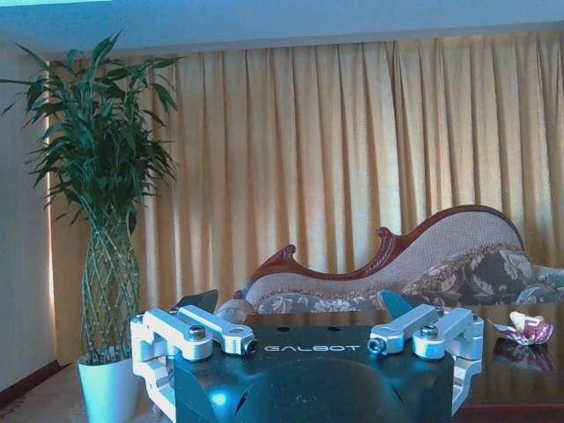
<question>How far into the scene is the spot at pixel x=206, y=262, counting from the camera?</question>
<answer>around 2.61 m</answer>
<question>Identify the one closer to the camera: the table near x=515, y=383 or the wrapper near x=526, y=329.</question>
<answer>the table</answer>
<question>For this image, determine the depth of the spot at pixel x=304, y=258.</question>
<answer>around 2.59 m</answer>
